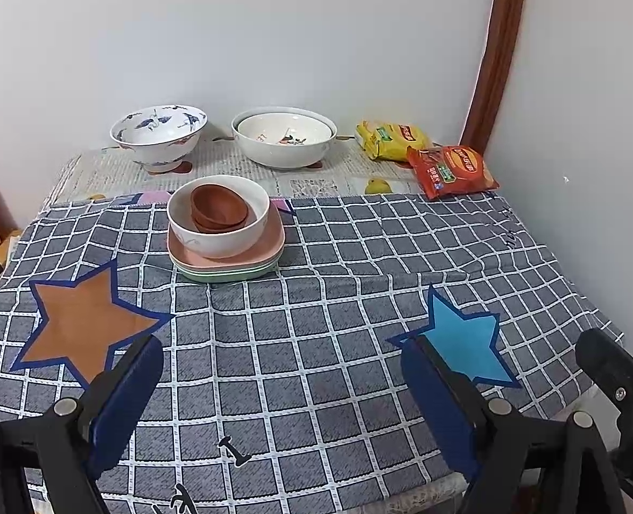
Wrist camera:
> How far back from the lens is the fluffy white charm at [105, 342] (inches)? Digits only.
no fluffy white charm in this image
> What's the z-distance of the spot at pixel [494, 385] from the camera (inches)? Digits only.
12.8
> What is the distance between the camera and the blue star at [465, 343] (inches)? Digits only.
14.3
